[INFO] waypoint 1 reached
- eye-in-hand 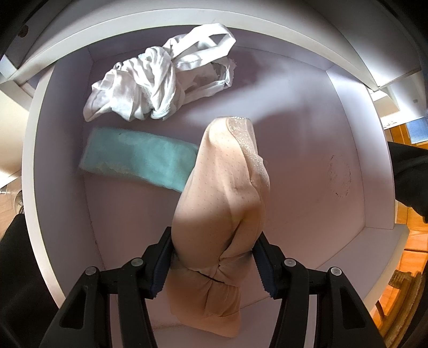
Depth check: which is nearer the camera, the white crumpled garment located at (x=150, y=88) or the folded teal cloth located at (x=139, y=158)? The closer one is the white crumpled garment.
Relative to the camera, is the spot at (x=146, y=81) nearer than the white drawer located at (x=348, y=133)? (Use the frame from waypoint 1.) Yes
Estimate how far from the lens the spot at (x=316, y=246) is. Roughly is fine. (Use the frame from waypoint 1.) It's about 20 centimeters away.
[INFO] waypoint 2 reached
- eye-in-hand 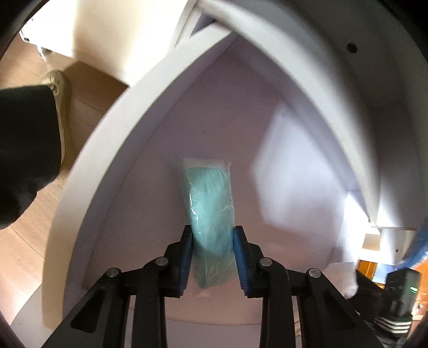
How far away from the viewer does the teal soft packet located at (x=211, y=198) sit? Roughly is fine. About 12 centimeters from the camera.
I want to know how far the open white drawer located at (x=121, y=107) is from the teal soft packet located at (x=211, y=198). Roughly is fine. Straight line: 8 centimeters.
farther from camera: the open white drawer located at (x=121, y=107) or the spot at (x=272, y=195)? I think the spot at (x=272, y=195).
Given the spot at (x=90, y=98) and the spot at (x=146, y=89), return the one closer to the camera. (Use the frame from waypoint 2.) The spot at (x=146, y=89) is closer.
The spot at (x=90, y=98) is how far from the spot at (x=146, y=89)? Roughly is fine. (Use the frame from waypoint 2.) Roughly 30 centimeters.
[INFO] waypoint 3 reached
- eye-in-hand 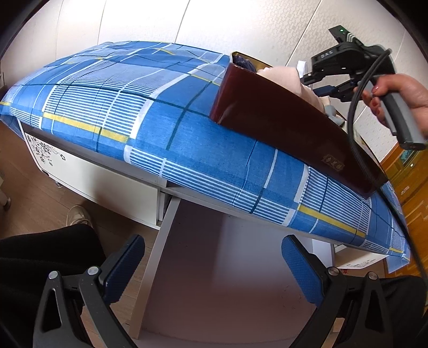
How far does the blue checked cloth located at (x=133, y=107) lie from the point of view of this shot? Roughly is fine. The blue checked cloth located at (x=133, y=107) sits about 14 centimeters away.
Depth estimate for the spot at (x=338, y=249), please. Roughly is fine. The camera is 36 centimeters from the spot at (x=338, y=249).
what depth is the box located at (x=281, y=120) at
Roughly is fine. Approximately 13 centimeters.
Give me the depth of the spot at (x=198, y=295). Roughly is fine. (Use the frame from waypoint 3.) Depth: 29 centimeters.
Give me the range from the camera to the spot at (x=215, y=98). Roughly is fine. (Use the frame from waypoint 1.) I'd say 17 centimeters.
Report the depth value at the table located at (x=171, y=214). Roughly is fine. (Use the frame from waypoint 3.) Estimated at 30 centimeters.
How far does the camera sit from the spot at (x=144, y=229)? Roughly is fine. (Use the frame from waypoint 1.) Somewhere near 15 centimeters.
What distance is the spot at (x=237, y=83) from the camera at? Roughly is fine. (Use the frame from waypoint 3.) That's 11 centimeters.
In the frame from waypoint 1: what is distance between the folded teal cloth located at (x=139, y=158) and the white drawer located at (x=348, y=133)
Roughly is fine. Estimated: 38 centimeters.
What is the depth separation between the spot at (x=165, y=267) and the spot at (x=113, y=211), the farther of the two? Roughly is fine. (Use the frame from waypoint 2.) Looks like 6 centimeters.
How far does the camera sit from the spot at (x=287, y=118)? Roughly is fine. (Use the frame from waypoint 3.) Maybe 12 centimeters.
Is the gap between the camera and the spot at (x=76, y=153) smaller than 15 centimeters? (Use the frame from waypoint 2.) No
